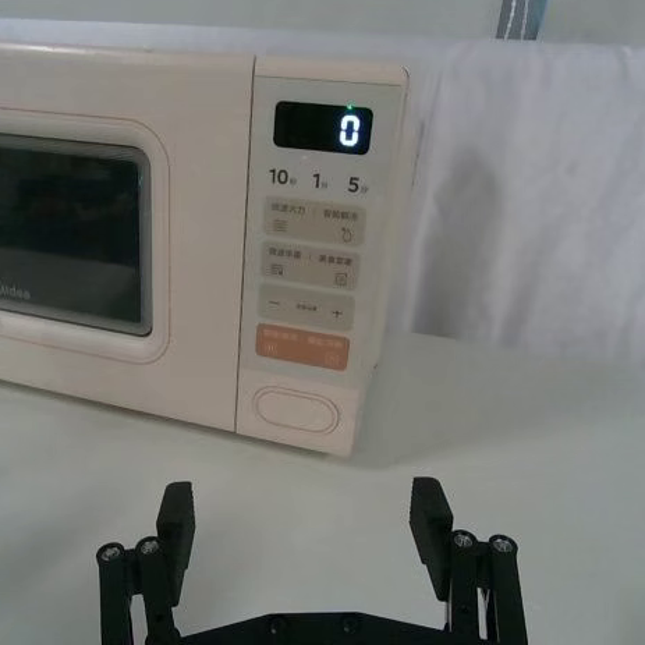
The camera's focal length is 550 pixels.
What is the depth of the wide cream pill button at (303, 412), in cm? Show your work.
Physical size ≈ 5.7 cm
Edges: (253, 402), (338, 419)
Size in the image = √((338 - 253)² + (419 - 402)²) = 87 px
Depth = focal length × physical size / size in the image = 550 × 5.7 / 87 = 36.0 cm
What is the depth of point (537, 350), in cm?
65.1
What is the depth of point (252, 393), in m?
0.36
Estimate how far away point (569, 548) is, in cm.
32.3
